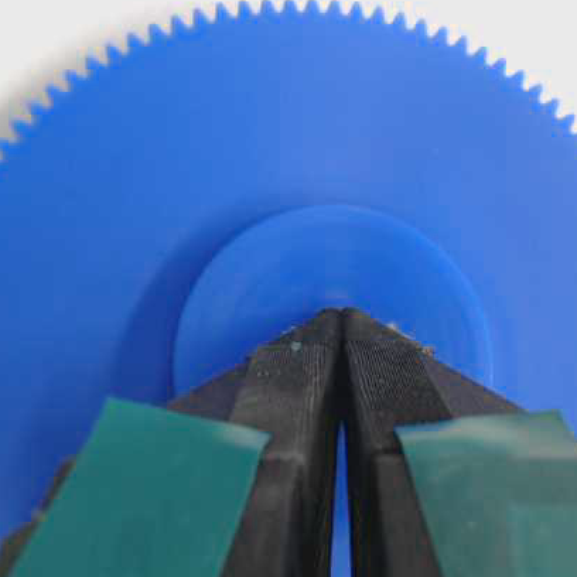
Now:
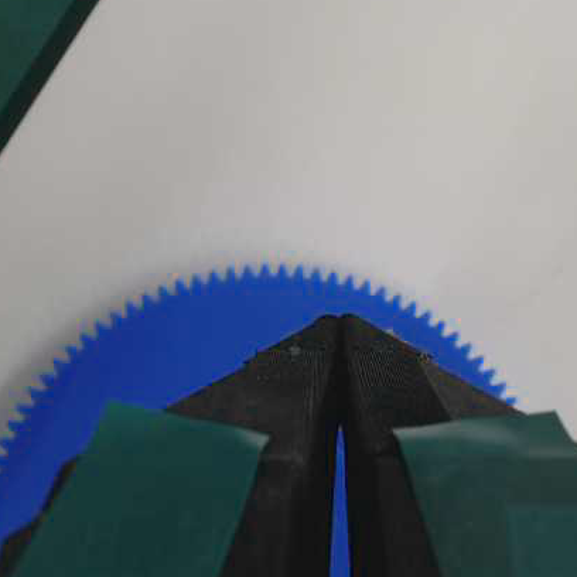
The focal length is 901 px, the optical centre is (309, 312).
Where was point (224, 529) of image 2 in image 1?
on the gripper
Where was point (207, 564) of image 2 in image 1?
on the gripper
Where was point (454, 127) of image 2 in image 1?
out of view
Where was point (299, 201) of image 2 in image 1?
out of view
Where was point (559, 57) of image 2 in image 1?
out of view
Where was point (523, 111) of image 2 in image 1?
out of view
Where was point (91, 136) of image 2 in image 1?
out of view
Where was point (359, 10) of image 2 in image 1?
out of view
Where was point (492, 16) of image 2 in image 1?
out of view
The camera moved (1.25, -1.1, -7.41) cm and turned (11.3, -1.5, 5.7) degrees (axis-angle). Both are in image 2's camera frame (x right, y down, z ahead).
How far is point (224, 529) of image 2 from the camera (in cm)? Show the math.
Same point in image 1: it moves with the camera, so can't triangulate
Estimated depth ≈ 7.2 cm
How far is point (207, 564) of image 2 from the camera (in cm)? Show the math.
Same point in image 1: it moves with the camera, so can't triangulate
Estimated depth ≈ 6.8 cm
